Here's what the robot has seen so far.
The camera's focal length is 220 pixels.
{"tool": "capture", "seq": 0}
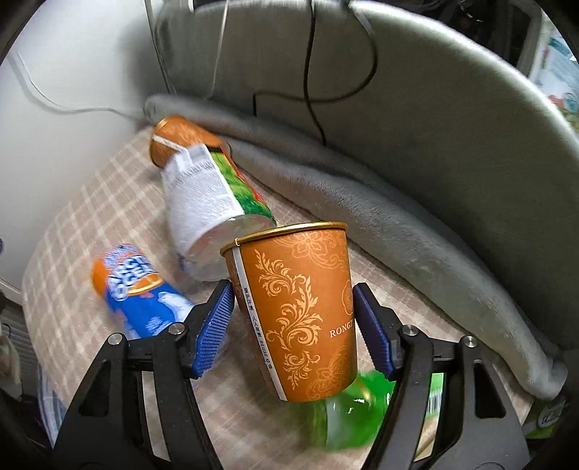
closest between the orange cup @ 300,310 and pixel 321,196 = the orange cup @ 300,310
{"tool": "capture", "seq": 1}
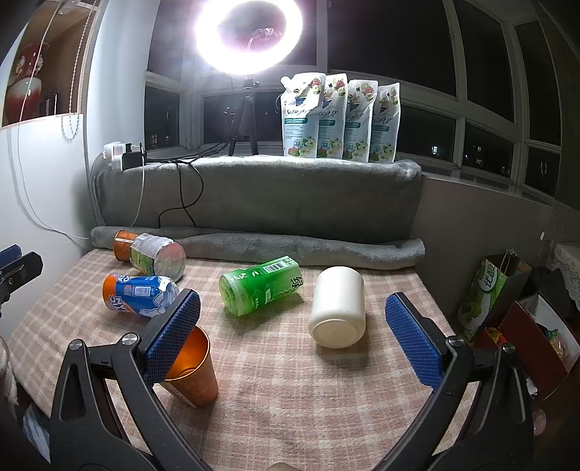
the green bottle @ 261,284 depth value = 0.303 m
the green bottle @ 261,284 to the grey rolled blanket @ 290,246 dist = 0.141 m
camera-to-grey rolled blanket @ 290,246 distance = 0.431 m
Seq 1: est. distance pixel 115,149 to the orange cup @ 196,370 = 0.564 m
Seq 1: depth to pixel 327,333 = 0.242 m
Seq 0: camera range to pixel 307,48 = 0.138 m
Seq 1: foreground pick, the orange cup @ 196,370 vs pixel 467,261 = the orange cup @ 196,370
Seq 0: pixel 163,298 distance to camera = 0.133 m
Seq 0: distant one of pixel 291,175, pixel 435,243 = pixel 291,175
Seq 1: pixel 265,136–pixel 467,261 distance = 1.101 m
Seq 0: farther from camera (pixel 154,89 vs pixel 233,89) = pixel 154,89
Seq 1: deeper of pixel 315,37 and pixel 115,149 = pixel 315,37
